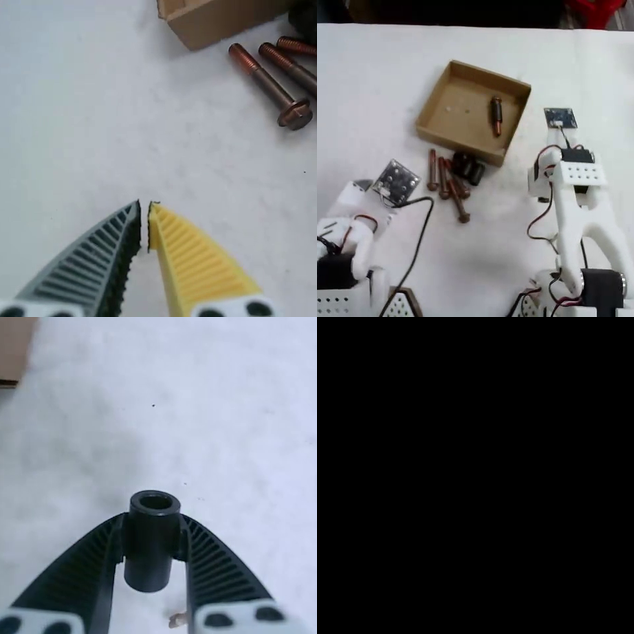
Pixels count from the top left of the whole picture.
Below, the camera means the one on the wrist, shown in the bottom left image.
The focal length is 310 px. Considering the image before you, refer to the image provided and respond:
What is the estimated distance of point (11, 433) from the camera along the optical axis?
0.14 m

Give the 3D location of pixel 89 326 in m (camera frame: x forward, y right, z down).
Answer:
(0.124, -0.027, -0.059)

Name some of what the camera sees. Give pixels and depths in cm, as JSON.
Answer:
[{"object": "sleeve", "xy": [152, 551], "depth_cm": 11.6}]

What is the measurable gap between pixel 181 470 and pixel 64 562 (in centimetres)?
6.5

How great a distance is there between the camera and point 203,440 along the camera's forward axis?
135 millimetres

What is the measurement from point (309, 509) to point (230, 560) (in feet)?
0.21

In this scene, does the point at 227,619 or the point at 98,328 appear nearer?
the point at 227,619

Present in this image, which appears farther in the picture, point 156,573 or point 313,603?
point 313,603

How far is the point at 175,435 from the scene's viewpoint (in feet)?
0.44

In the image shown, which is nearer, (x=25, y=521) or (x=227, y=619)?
(x=227, y=619)

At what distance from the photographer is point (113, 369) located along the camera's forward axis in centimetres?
12.8

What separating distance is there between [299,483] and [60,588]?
0.11 m

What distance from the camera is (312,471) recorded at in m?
0.14

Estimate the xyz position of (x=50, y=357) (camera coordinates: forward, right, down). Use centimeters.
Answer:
(12.8, -4.4, -4.8)

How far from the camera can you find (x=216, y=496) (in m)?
0.14

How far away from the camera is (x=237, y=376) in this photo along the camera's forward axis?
12.6cm

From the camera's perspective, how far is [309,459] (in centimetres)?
13.5

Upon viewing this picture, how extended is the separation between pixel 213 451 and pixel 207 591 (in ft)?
0.22
